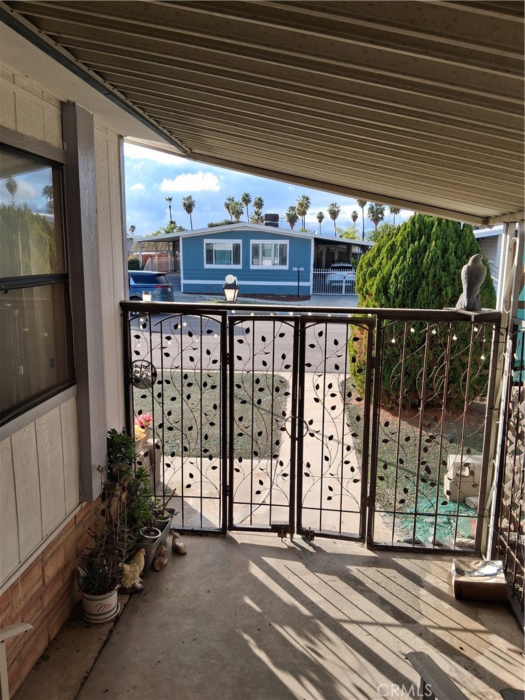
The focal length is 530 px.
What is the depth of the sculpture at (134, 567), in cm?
273.7
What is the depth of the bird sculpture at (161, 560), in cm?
296.9
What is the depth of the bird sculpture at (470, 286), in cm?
286.8
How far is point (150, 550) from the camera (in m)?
2.921
